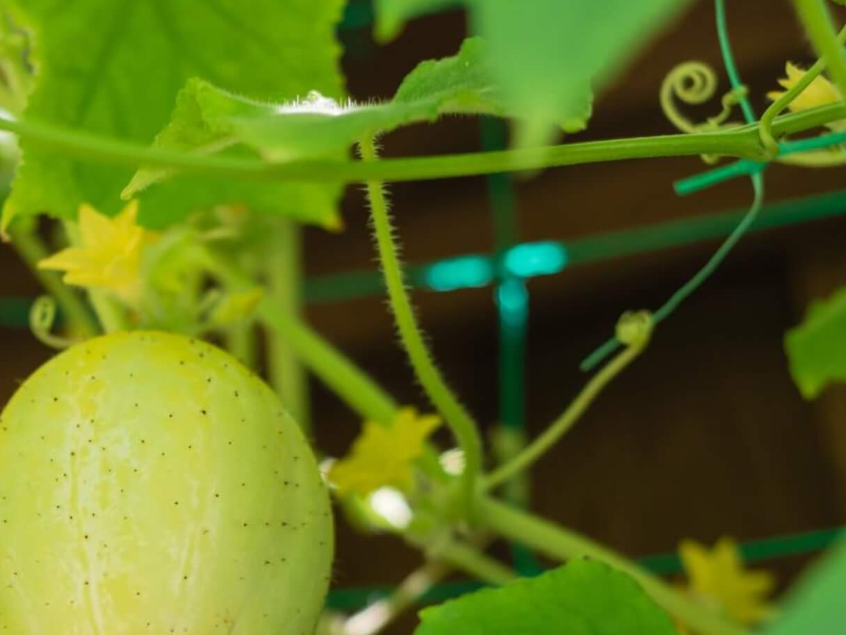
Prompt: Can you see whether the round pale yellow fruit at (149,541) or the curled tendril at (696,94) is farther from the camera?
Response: The curled tendril

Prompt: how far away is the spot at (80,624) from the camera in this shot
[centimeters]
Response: 40.7 centimeters

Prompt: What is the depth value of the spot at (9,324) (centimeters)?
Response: 70.6 centimeters

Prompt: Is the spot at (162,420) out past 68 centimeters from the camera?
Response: No

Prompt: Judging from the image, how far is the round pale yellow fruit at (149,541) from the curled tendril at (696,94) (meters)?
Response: 0.158 meters

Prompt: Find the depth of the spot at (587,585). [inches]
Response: 14.1 inches

